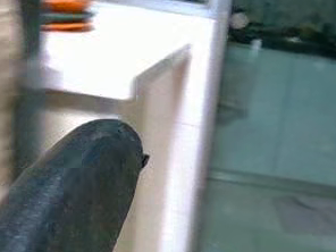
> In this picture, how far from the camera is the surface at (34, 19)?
49.5 cm.
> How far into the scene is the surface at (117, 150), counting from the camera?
9.3 cm.
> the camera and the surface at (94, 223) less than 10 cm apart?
Yes.
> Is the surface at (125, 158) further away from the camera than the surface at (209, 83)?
No.
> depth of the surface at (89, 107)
71.0 cm.
